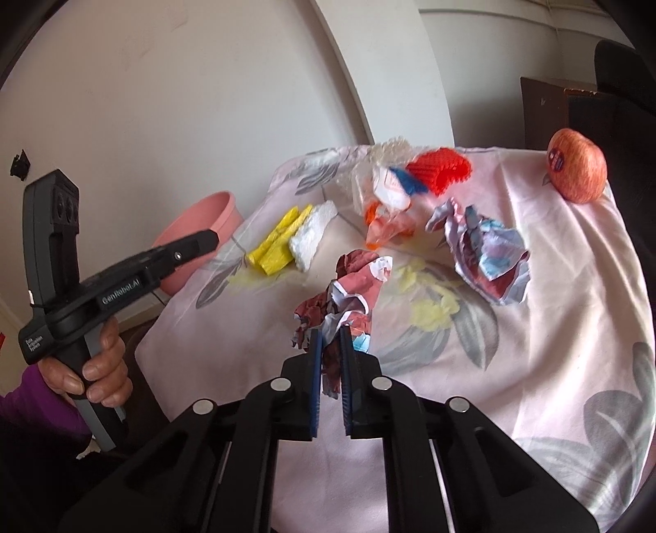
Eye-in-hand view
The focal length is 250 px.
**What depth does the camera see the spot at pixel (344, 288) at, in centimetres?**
Roughly 13.1 centimetres

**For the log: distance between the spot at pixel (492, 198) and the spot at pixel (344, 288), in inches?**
Roughly 8.3 inches

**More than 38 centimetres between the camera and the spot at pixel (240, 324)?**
No

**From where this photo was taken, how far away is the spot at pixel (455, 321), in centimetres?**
Roughly 16.0 centimetres

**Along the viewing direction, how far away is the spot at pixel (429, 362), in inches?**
Roughly 5.8 inches

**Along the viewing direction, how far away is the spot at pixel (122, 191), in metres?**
Roughly 0.733 metres

